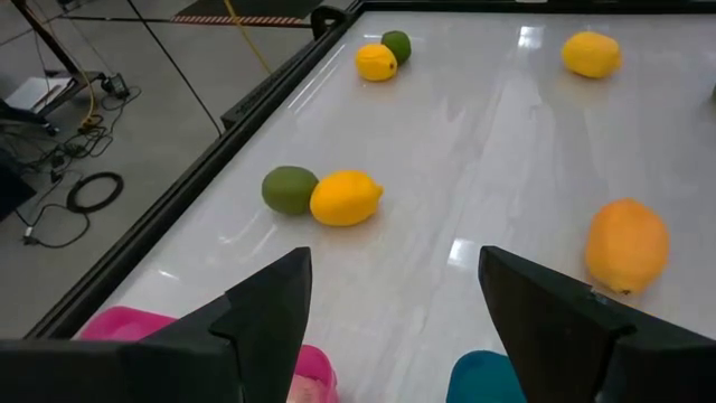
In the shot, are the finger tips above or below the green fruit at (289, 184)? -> below
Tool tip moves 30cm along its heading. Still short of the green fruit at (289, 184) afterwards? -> nope
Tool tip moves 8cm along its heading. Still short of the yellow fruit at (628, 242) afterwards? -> yep
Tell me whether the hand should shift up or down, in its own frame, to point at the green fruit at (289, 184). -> down
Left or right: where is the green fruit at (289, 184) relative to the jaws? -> left
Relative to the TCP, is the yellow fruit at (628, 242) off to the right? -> yep
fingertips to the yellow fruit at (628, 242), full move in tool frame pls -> 18.0cm to the right, 5.7cm down, 13.6cm forward
